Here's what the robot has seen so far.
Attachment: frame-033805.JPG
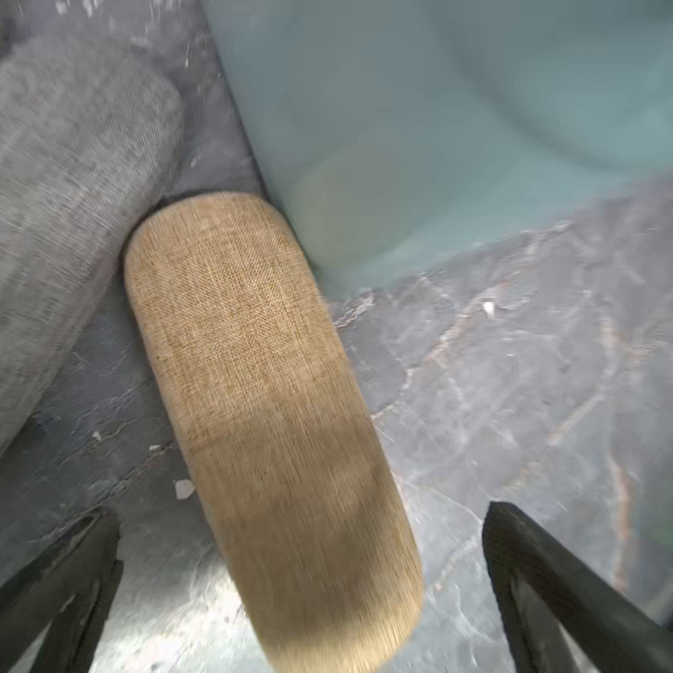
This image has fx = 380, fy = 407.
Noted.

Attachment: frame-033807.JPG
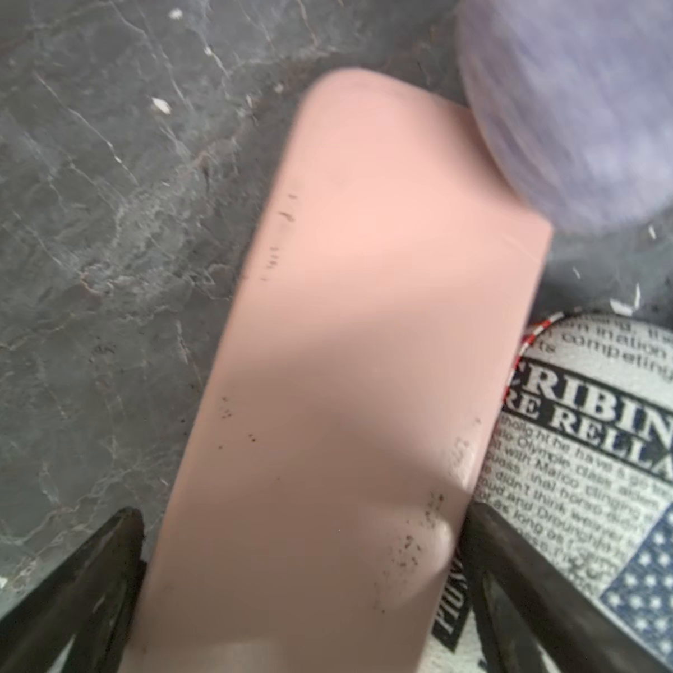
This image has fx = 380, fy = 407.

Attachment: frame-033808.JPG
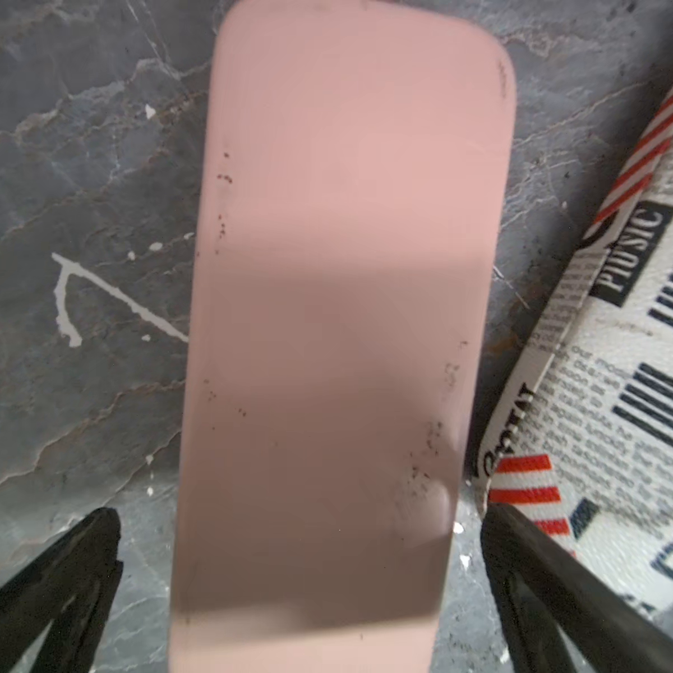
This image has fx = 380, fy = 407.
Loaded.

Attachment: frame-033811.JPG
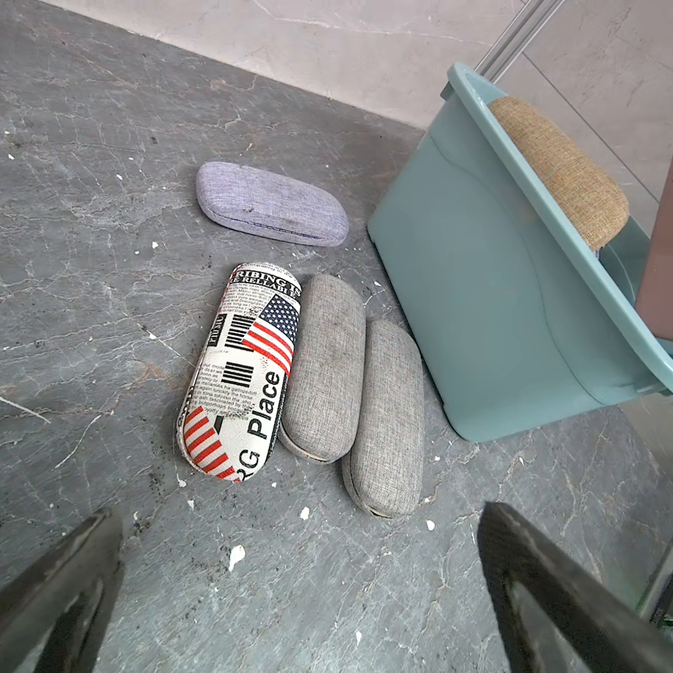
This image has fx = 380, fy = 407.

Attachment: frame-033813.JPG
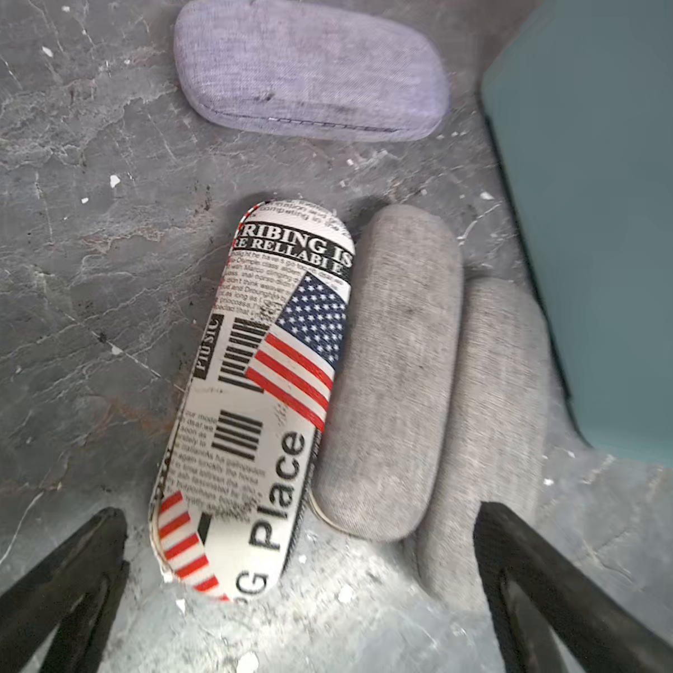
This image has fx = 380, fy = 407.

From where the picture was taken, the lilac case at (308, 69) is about 191 mm away.
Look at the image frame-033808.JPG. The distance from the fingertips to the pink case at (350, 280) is 61 mm.
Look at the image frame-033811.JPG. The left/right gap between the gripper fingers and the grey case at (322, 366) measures 15 mm to the right.
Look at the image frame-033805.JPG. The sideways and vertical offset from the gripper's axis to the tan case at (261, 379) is 13 mm to the left and 20 mm up.
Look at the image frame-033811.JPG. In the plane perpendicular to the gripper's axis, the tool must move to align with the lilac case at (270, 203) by 30 mm to the left and 24 mm up.
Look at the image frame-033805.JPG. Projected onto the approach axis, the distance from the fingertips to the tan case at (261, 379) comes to 36 mm.
